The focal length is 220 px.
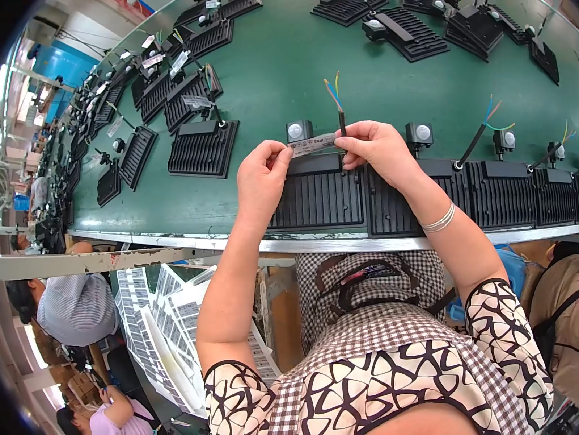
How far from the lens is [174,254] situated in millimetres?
436

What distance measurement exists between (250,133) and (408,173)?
12.74 inches

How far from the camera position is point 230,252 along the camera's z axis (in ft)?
0.957

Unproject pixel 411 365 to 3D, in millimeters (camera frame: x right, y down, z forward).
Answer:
(124, 156, 168)

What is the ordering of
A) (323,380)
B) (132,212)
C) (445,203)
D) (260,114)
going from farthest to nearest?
(132,212) → (260,114) → (445,203) → (323,380)

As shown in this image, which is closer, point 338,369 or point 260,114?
point 338,369

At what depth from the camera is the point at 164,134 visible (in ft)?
1.739

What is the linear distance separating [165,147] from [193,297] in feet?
1.301

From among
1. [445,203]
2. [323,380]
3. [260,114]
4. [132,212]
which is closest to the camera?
[323,380]

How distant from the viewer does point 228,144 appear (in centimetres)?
43.1

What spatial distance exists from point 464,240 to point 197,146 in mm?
524

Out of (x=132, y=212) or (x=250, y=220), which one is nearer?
(x=250, y=220)

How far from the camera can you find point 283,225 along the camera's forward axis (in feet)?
1.236

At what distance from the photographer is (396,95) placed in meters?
0.341

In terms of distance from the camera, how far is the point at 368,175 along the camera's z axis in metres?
0.342

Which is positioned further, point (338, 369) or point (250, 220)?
point (250, 220)

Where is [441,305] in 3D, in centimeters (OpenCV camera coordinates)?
(34.1, 20.2, 38.7)

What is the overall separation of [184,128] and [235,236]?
1.147 ft

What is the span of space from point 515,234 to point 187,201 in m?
0.689

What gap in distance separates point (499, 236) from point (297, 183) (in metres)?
0.383

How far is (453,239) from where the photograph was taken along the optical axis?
23.1 centimetres

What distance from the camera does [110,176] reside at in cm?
57.9

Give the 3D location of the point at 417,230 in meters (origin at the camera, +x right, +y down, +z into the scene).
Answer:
(0.202, 0.021, 0.311)
